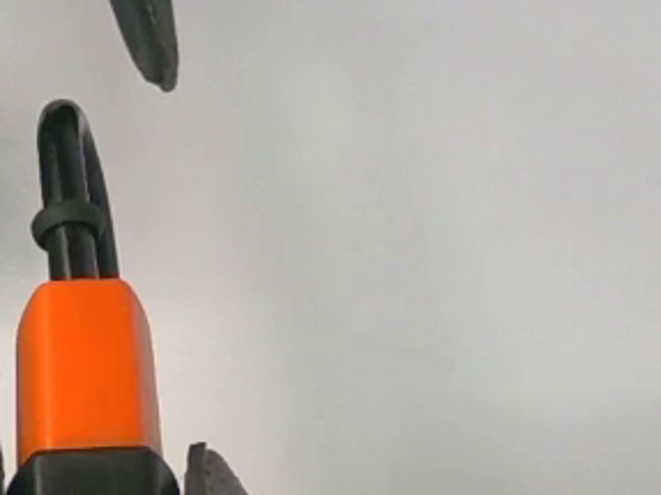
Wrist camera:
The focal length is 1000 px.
Input: The surface at 224,360 and the surface at 597,24: which one is nearer to the camera?
Output: the surface at 224,360
Input: How far away does the surface at 325,360 sit from the point where this was shot? No need to be exact.
Output: approx. 55cm
Input: How much farther from the camera is the surface at 102,33 than the surface at 339,376? No need to be exact.
Output: approx. 10cm
